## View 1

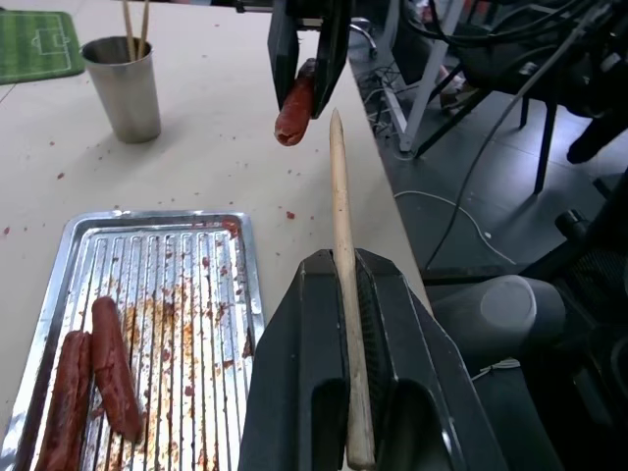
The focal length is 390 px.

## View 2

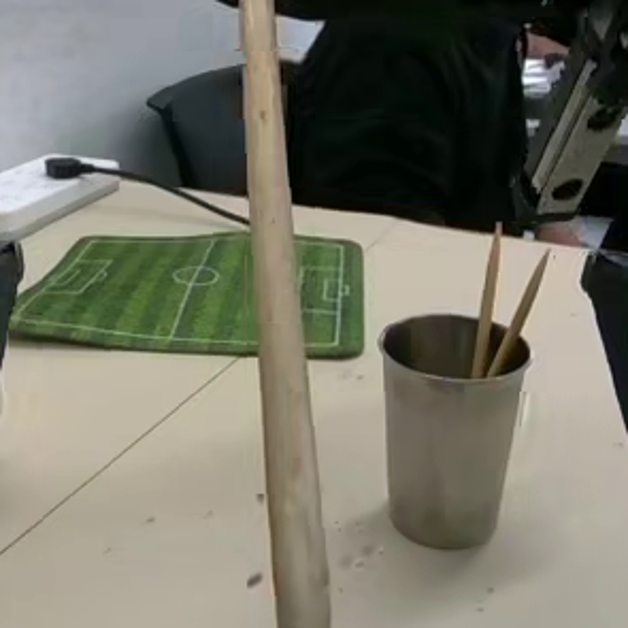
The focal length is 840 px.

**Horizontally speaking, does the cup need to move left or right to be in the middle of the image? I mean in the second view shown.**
left

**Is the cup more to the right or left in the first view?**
left

